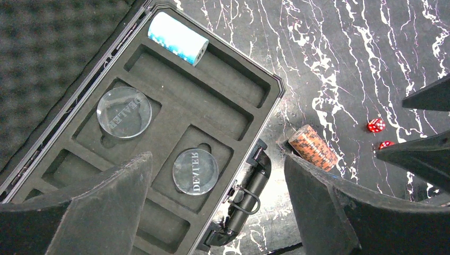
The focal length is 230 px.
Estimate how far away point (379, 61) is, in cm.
41.5
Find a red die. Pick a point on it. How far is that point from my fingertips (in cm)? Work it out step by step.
Where the fingertips would meet: pixel (217, 157), depth ≈ 14.9 cm
Red die: pixel (375, 126), depth ≈ 38.7 cm
Ahead = object depth − fingertip depth = 38.7 − 14.9 = 23.8 cm
Right of the fingertips ≈ 26.7 cm
Down from the fingertips ≈ -2.4 cm
Distance = √(ahead² + right² + down²) = √(23.8² + 26.7² + (-2.4)²) = 35.8 cm
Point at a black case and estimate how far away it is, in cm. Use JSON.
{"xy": [214, 99], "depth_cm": 31.6}
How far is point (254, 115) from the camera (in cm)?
30.4
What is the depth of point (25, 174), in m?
0.250
